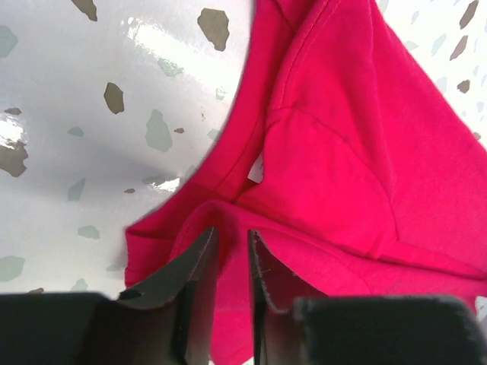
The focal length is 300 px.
> Would a move to the left bring the gripper in line with the red cloth @ (369, 201)? (Y/N)
N
> sideways offset the white label @ (256, 175) vs gripper
(in inches)
0.5 in right
> how far forward along the approach axis is the white label @ (256, 175) relative to the finger tips
(in inches)
About 1.9 in
> Quick check: fingertips to the red cloth @ (369, 201), along the approach axis, how far? (in inches)
About 3.0 in
